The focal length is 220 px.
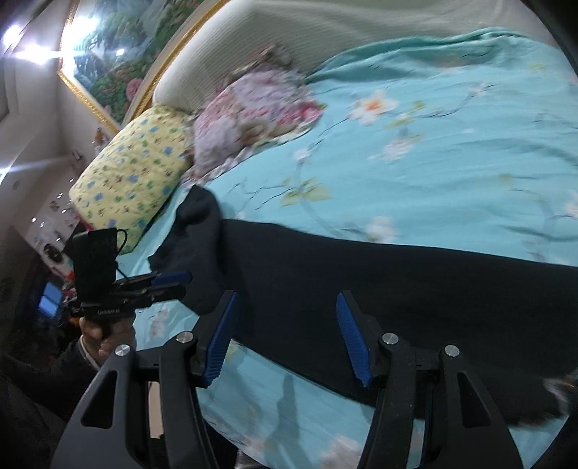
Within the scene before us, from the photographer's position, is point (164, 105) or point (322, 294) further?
point (164, 105)

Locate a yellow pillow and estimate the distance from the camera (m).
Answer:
(134,173), 0.589 m

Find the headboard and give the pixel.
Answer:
(289, 47)

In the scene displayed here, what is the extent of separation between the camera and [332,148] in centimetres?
35.1

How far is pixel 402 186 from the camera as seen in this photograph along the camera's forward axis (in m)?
0.220

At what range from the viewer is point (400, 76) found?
13.16 inches

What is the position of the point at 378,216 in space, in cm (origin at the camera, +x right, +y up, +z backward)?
(9.5, 2.3, -21.8)

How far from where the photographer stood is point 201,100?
604 mm

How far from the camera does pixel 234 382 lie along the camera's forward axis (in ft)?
0.690

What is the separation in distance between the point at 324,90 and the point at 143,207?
627 mm

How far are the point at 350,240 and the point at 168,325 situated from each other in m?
0.335

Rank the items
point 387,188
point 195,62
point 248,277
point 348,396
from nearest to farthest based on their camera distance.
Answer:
point 348,396 → point 387,188 → point 248,277 → point 195,62

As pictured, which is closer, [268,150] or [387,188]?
[387,188]

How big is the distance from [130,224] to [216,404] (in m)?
0.603

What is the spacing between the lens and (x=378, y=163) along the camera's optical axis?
0.267 m

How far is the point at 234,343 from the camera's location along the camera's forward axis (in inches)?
9.37

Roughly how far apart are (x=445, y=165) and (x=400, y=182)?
0.060 m

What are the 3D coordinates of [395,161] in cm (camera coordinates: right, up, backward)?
(13.9, 9.9, -24.9)

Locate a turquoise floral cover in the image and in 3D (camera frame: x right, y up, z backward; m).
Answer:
[434, 152], at (0.178, 0.106, -0.213)

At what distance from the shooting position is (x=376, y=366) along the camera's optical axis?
63mm

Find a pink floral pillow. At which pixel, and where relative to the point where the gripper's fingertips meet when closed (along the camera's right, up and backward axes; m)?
(253, 112), offset (-0.086, 0.349, -0.353)
